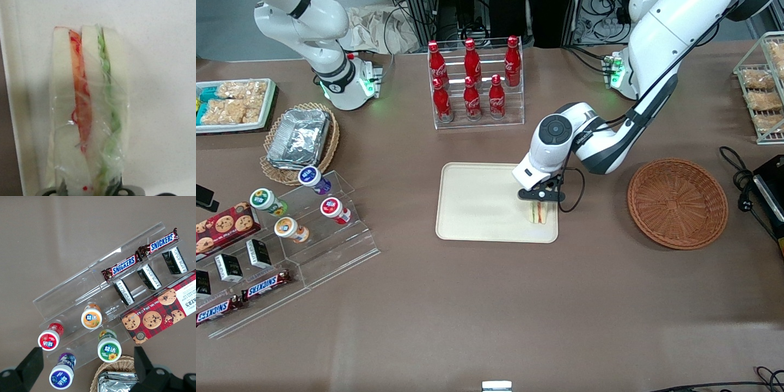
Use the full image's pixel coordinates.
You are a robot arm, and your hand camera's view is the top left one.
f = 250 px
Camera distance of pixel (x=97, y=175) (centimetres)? 12.0 centimetres
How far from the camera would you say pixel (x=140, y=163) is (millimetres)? 220 millimetres
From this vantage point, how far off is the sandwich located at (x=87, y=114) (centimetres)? 13.4 centimetres
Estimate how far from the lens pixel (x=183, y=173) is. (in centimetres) 21.9 centimetres
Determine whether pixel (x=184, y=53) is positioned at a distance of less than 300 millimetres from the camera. Yep
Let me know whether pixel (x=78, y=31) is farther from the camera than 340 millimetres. Nope
